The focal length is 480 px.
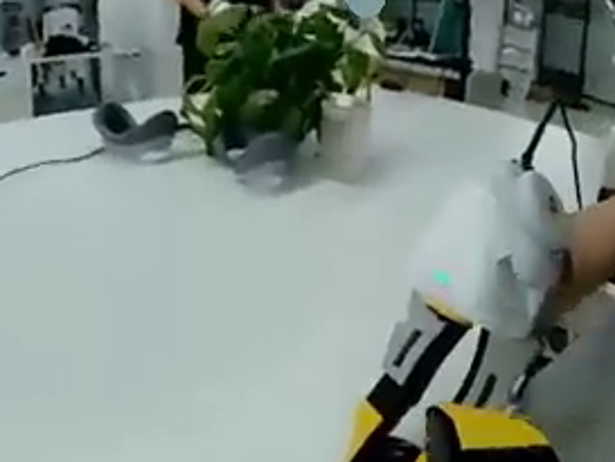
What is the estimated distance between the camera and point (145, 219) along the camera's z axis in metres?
0.594

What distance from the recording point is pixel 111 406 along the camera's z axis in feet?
1.034

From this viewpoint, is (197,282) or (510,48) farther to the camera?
(510,48)

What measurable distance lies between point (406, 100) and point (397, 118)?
30.6cm

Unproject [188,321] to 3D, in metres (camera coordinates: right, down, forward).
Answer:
(-0.106, 0.084, 0.422)

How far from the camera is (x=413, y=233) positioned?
0.638 meters

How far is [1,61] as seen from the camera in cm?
215.7

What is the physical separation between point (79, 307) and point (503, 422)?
0.405 m

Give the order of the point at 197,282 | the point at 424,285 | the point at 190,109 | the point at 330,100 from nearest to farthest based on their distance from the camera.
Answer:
the point at 424,285
the point at 197,282
the point at 330,100
the point at 190,109

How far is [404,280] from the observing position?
52.9 centimetres

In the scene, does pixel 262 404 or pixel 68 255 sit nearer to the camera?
pixel 262 404

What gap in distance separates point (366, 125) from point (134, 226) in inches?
16.06

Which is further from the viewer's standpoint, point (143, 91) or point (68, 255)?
point (143, 91)

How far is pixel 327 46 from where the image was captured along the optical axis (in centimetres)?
77.6

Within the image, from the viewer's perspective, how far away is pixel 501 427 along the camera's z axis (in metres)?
0.102

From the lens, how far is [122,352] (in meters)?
0.369

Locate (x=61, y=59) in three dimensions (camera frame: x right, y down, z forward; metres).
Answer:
(-1.480, -1.051, 2.500)

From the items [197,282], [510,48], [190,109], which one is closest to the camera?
[197,282]

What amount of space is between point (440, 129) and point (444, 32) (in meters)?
0.871

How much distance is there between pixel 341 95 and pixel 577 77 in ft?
17.594

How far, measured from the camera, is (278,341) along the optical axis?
414mm

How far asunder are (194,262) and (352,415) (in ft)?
0.845

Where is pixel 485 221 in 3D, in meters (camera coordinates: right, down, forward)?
(0.082, -0.002, 0.208)
